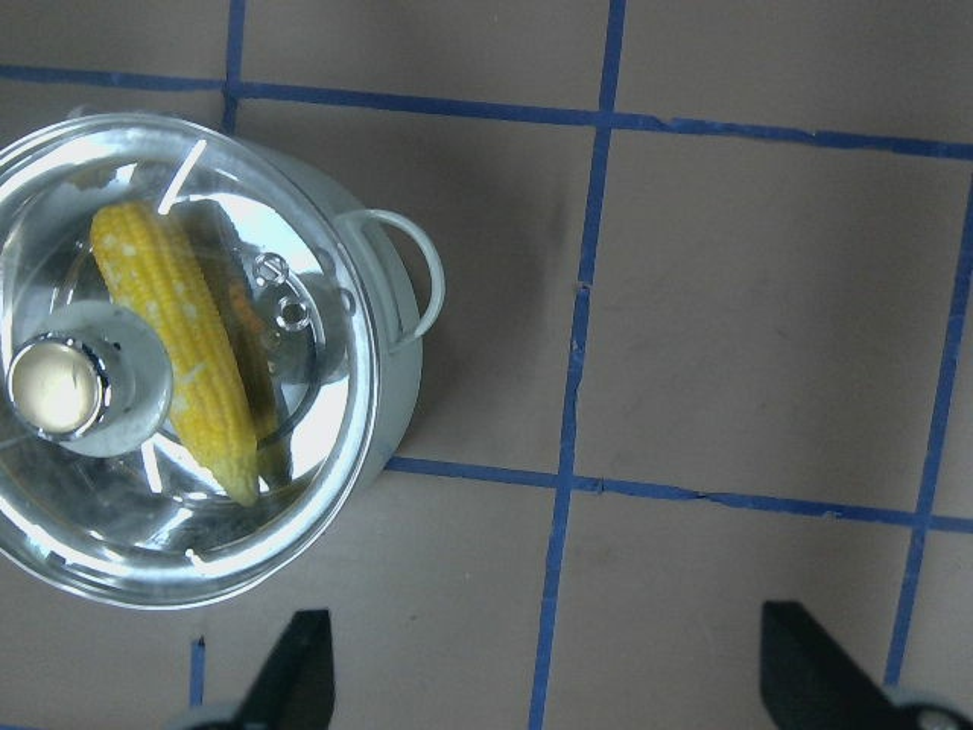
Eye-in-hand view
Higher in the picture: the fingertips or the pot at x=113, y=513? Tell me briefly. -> The pot at x=113, y=513 is higher in the picture.
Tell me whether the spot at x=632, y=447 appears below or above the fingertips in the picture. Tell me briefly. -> In the picture, the spot at x=632, y=447 is above the fingertips.
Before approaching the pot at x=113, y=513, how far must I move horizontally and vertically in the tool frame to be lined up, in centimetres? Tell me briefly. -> Go 22.4 cm left and 5.1 cm down.
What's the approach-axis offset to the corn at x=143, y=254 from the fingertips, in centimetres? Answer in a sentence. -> Measured along the approach axis, the fingertips are short of the corn at x=143, y=254 by 22.9 cm.
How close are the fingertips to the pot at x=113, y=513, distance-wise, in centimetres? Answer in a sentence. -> Distance from the claw tips to the pot at x=113, y=513 is estimated at 32.5 cm.
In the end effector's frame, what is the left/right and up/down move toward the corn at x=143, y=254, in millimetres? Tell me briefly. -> It's 198 mm left and 92 mm up.
